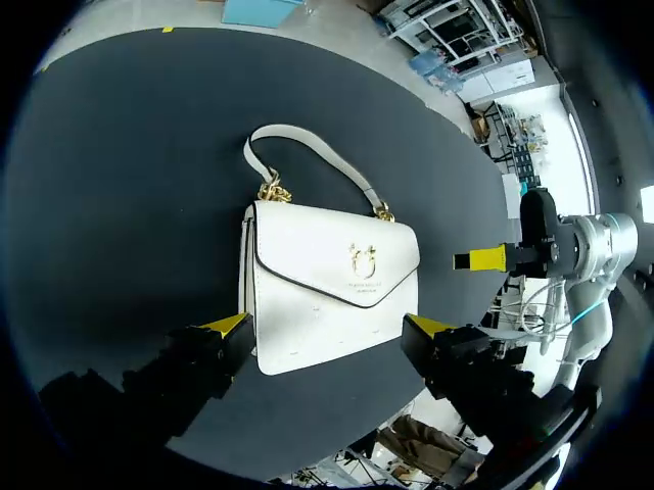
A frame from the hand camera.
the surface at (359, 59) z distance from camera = 155.8 cm.
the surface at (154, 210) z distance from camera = 14.7 cm.
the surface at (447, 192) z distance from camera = 44.2 cm.
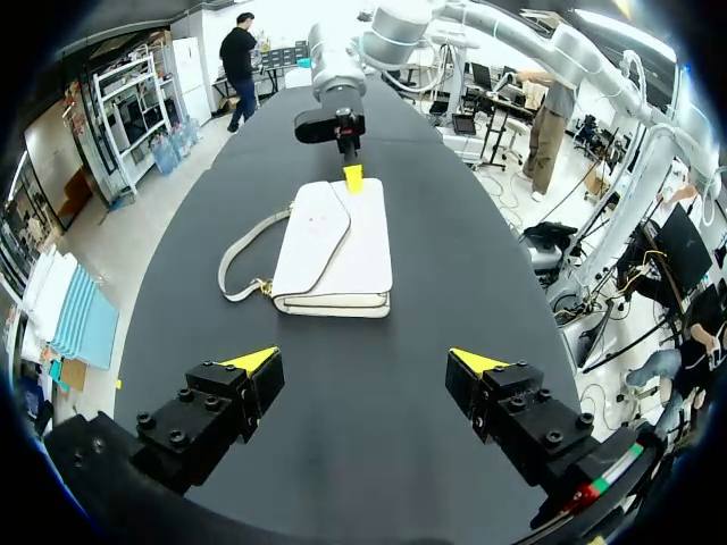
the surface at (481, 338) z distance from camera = 27.4 cm.
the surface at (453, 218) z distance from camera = 40.6 cm.
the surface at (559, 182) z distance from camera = 200.2 cm.
